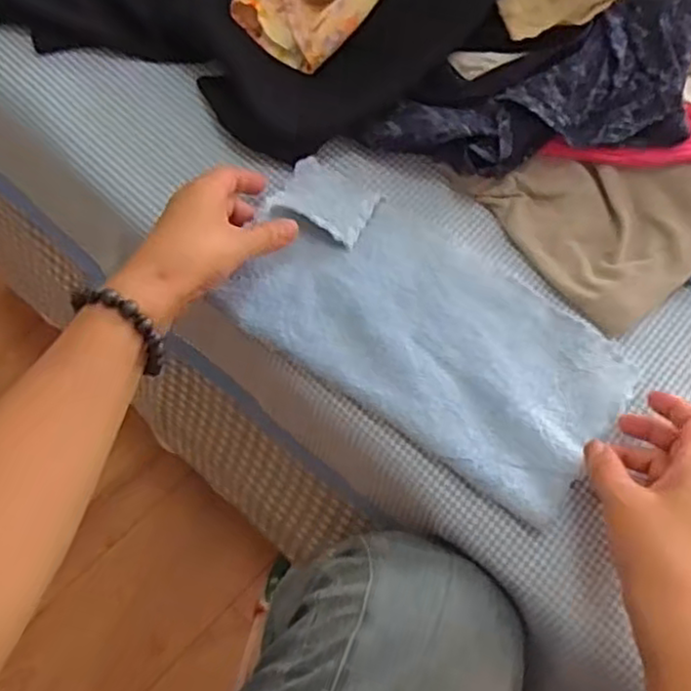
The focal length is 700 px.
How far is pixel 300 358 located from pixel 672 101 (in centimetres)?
32.6

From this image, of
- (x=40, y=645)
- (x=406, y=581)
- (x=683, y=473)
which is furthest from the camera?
(x=40, y=645)

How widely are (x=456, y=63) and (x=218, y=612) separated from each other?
708 millimetres

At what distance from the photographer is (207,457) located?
718mm

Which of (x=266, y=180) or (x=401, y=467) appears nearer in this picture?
(x=401, y=467)

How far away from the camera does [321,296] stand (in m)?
0.496

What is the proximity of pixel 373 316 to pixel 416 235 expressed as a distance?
0.076m

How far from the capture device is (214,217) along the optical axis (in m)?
0.448

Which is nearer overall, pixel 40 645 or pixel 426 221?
pixel 426 221

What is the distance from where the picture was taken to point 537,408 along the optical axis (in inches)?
18.58

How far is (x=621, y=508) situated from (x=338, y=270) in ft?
0.791

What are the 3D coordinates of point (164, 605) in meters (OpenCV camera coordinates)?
(-0.229, 0.329, 0.892)

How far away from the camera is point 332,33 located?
534 mm

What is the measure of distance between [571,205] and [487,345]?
135 millimetres

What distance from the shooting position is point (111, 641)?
2.873 feet

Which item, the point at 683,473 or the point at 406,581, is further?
the point at 406,581

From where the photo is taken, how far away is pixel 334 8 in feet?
1.751

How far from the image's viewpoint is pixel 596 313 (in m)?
0.504

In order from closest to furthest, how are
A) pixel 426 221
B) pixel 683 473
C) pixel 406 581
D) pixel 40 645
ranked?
pixel 683 473 < pixel 406 581 < pixel 426 221 < pixel 40 645

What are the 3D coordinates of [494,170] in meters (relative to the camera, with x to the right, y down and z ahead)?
(0.110, -0.129, 0.519)

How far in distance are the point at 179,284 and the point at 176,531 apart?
0.582 m

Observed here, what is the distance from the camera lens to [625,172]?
20.80 inches

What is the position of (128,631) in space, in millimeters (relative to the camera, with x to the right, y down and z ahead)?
(-271, 358, 881)
